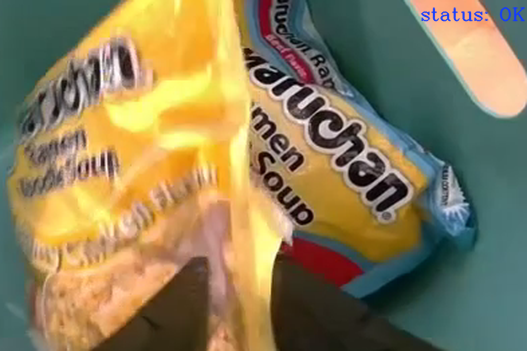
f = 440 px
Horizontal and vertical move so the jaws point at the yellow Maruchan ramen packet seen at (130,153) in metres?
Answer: 0.031 to the left, 0.023 up
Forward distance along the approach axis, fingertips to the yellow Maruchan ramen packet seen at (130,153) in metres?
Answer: 0.032
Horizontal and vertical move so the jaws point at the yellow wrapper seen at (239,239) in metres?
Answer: 0.000 to the left, 0.010 up
